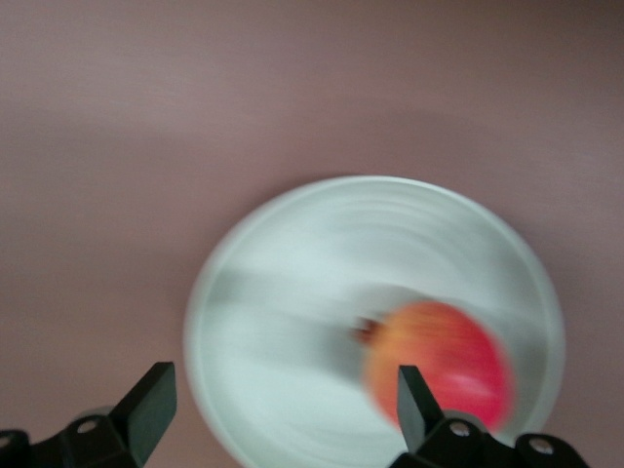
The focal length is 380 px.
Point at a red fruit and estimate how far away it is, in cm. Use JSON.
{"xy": [442, 365], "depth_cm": 18.5}
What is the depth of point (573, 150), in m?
0.228
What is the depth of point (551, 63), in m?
0.220
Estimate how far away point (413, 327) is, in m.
0.202
